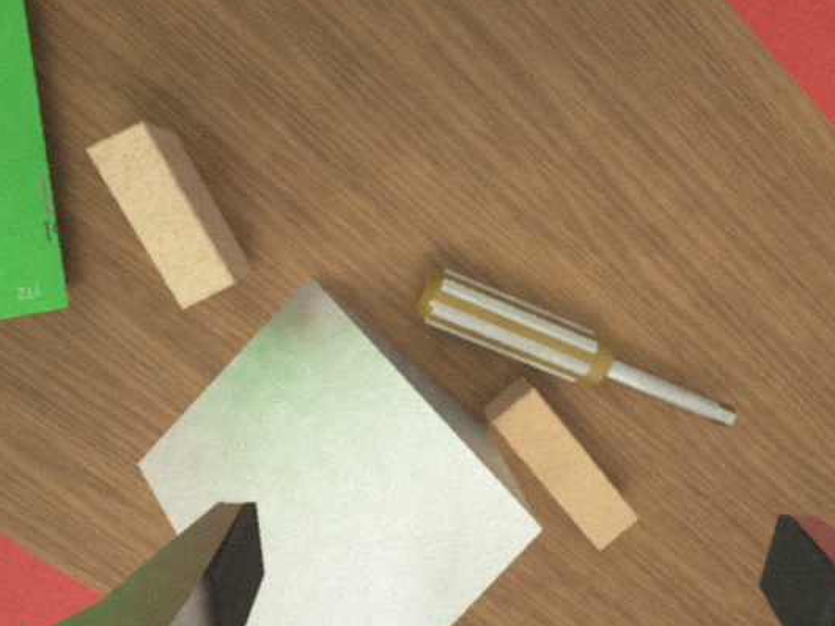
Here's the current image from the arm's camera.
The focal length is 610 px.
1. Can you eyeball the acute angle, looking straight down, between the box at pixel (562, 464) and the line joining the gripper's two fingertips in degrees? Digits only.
50
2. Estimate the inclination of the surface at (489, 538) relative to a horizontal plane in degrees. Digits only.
40
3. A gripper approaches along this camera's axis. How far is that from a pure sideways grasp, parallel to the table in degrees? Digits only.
78
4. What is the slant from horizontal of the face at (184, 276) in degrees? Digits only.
0
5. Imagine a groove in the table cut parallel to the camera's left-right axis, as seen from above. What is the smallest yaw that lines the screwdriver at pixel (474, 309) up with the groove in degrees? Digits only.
23
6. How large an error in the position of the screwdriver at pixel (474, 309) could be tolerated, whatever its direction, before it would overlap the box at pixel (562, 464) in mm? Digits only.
7
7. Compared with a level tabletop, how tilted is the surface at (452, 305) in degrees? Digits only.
8
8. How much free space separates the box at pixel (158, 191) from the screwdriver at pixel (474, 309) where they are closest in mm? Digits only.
61
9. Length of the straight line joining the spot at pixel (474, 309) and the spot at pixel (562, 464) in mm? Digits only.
73
